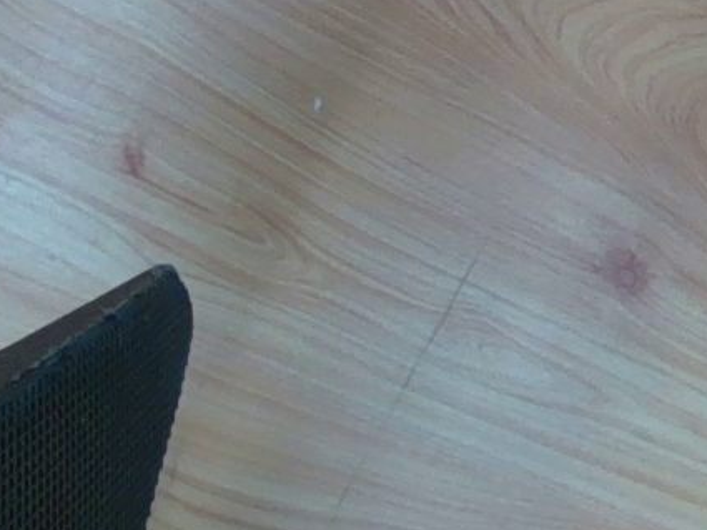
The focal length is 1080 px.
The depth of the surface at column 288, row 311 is 283 millimeters.
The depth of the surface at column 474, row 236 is 284 millimeters.
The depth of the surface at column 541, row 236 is 286 millimeters.
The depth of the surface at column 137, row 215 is 273 millimeters.
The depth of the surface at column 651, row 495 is 305 millimeters.
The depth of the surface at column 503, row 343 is 291 millimeters.
